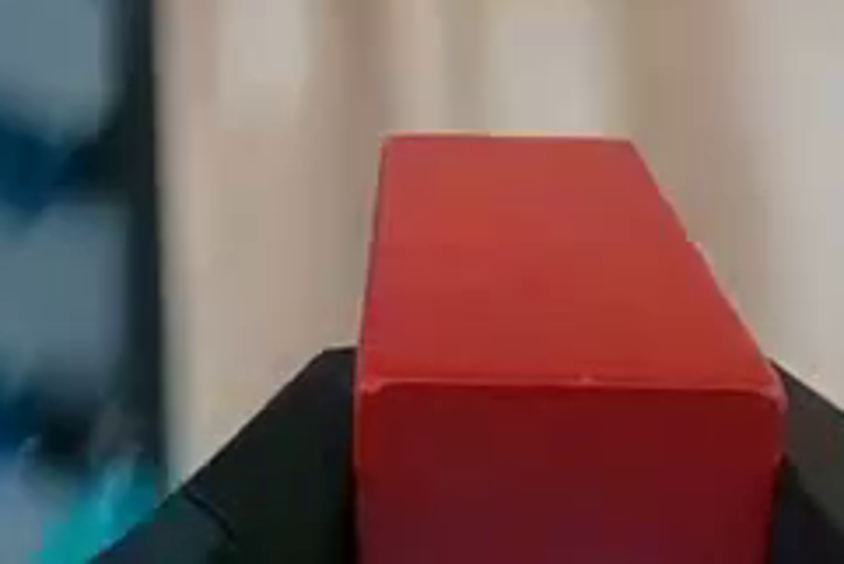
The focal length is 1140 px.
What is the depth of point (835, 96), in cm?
28.9
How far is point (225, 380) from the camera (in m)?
0.349
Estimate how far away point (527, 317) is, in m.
0.086
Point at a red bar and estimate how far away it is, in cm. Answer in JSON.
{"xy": [555, 422], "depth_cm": 7.6}
